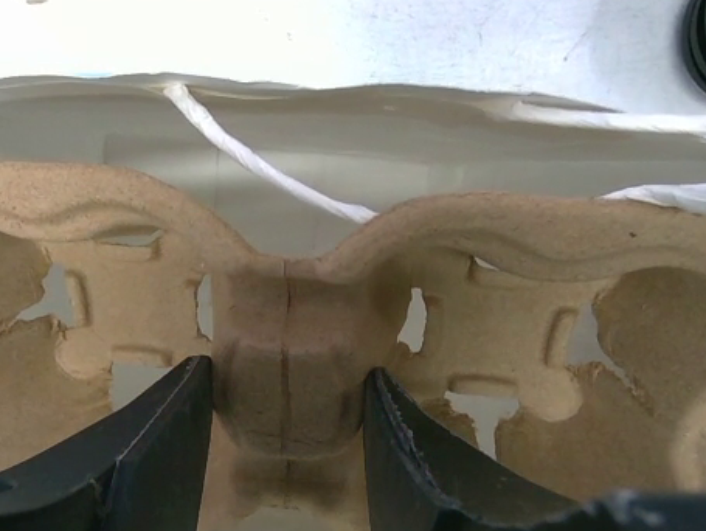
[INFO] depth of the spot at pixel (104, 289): 6.5 inches
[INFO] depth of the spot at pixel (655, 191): 4.6 inches
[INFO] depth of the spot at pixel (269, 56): 14.8 inches
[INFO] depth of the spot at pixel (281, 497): 5.7 inches
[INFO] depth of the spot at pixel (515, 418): 6.8 inches
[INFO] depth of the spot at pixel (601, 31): 15.9 inches
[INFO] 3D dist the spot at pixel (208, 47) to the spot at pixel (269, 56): 1.4 inches
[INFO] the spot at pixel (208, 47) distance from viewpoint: 14.5 inches
